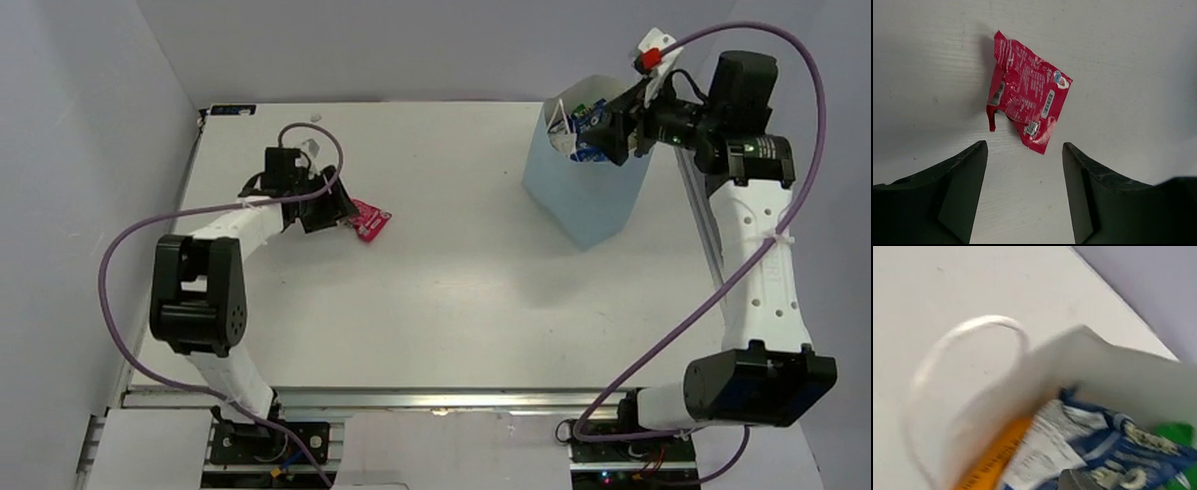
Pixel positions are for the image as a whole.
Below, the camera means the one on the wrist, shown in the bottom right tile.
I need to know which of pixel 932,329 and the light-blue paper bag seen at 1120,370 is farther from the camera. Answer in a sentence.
Comparing pixel 932,329 with the light-blue paper bag seen at 1120,370, the object at greater depth is pixel 932,329.
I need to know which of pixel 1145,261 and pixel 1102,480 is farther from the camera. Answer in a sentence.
Comparing pixel 1145,261 with pixel 1102,480, the object at greater depth is pixel 1145,261.
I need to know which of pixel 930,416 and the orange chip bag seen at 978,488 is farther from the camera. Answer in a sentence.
Comparing pixel 930,416 with the orange chip bag seen at 978,488, the object at greater depth is pixel 930,416.
